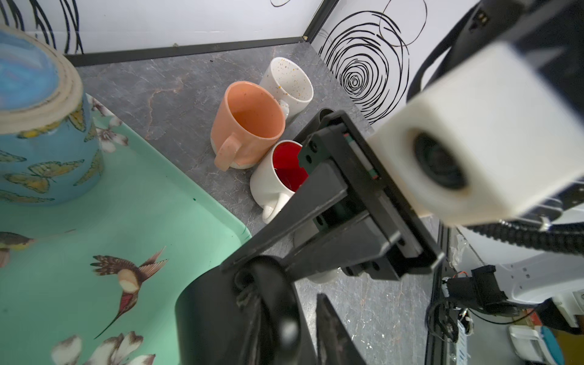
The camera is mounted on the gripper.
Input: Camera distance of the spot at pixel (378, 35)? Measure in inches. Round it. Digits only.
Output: 24
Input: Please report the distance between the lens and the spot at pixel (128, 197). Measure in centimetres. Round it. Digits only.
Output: 23
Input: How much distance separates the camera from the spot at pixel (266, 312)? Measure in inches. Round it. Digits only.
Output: 3
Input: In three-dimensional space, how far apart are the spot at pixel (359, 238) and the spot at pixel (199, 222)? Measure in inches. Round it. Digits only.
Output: 9
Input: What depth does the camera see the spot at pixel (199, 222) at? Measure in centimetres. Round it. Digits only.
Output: 27
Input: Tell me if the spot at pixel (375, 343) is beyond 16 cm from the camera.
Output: Yes.
